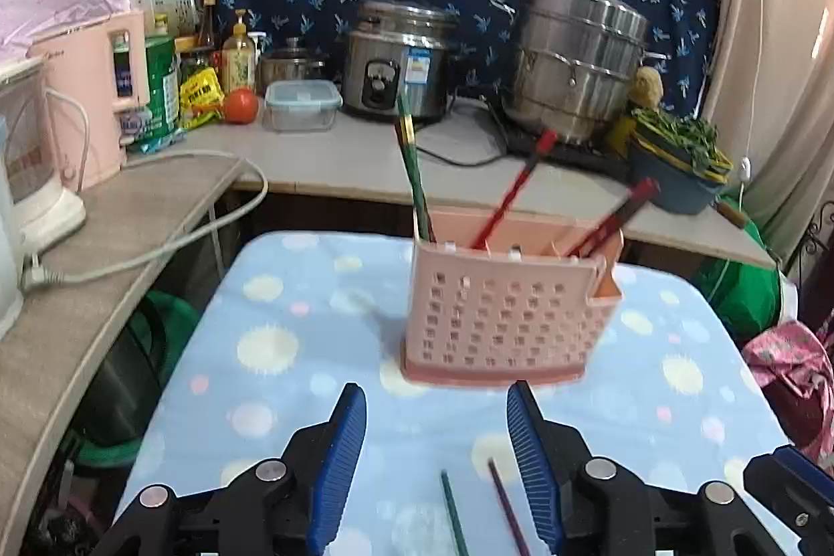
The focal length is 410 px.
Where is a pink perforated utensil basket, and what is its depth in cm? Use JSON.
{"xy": [509, 312], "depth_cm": 32.2}
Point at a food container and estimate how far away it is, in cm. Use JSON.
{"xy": [297, 104], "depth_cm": 67.5}
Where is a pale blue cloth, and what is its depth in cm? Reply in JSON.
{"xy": [305, 316], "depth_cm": 41.6}
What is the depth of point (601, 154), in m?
0.778
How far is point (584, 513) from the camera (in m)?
0.067
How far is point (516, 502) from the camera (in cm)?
28.5
